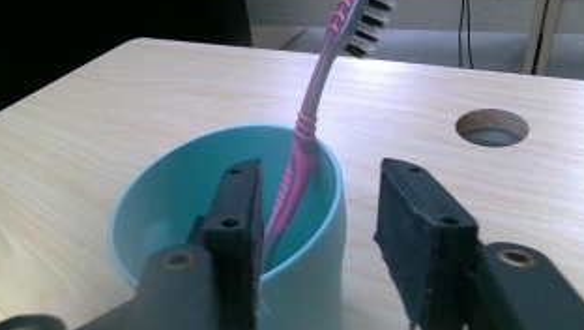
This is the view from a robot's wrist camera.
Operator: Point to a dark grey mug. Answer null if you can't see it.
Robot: null
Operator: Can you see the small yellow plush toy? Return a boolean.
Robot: false
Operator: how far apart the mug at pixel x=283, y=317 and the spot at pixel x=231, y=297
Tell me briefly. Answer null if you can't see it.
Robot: Somewhere around 0.067 m.
